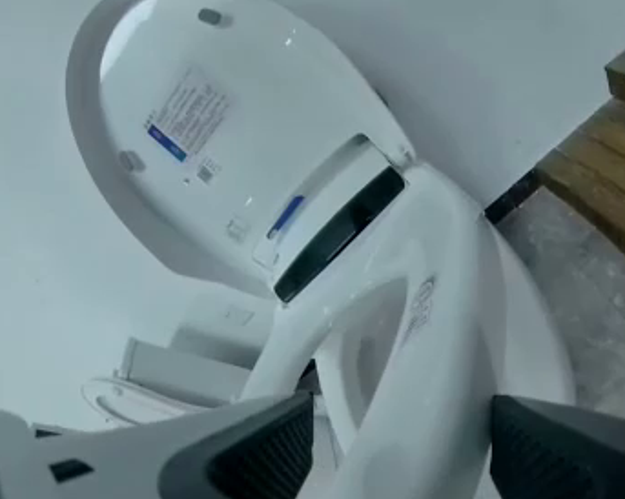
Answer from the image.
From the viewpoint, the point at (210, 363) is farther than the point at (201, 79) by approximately 18.5in.
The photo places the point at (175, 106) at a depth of 16.2in.
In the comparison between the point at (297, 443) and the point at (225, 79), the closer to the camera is the point at (297, 443).
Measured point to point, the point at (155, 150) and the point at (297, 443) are 19.8in apart.
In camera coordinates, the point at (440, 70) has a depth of 17.9in.
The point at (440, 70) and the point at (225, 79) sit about 15.8in from each other.
